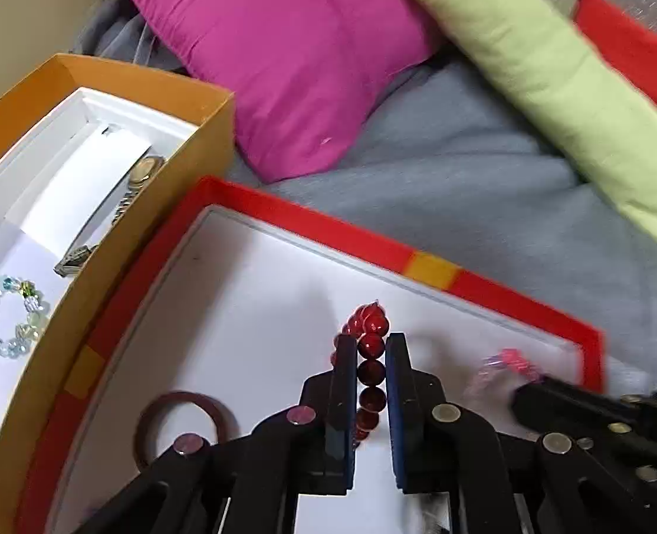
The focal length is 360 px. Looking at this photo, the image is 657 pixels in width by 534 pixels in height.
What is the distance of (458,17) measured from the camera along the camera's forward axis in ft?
0.804

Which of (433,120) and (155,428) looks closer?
(155,428)

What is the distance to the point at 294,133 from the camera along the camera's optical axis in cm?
23.4

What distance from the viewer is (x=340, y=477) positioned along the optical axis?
69 mm

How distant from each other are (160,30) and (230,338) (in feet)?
0.732

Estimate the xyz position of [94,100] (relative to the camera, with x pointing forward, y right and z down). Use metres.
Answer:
(0.206, -0.177, -0.119)

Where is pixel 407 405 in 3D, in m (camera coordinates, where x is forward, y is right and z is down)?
(0.083, 0.019, 0.034)

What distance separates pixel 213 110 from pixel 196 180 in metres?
0.047

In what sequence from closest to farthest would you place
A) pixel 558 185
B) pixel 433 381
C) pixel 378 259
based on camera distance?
pixel 433 381, pixel 378 259, pixel 558 185

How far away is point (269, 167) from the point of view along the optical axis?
0.238 meters

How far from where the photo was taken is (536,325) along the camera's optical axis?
19.1 cm

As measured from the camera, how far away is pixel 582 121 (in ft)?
0.871

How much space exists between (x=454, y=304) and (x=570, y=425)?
0.106m

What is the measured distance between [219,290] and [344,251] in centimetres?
7.2

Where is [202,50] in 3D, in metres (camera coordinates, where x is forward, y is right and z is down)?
(0.204, -0.090, -0.145)

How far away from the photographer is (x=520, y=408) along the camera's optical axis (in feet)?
0.408

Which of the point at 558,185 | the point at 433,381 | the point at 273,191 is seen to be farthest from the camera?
the point at 558,185

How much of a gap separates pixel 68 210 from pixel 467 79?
14.98 inches

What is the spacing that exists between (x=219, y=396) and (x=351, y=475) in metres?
0.106

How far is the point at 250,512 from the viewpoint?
53mm

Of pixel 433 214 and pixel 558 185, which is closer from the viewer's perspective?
pixel 433 214

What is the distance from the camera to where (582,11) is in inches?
20.47

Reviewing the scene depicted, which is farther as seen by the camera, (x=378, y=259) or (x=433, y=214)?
(x=433, y=214)
